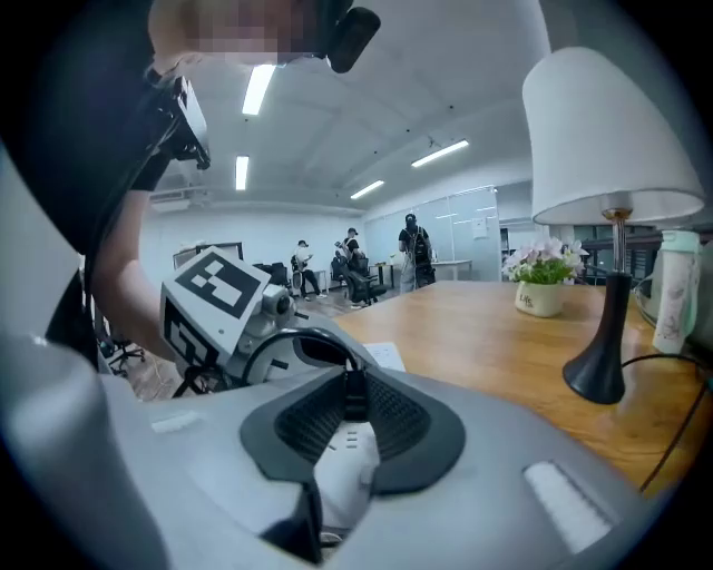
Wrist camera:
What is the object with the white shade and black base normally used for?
It is a lamp, normally used to give light.
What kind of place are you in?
You are in a bright indoor room that looks like an office or workspace.
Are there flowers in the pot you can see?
Yes, there are flowers in the pot.
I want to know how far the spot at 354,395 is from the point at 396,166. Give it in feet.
17.3
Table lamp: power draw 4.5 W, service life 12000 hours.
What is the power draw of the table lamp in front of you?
The table lamp's power draw is 4.5 W.
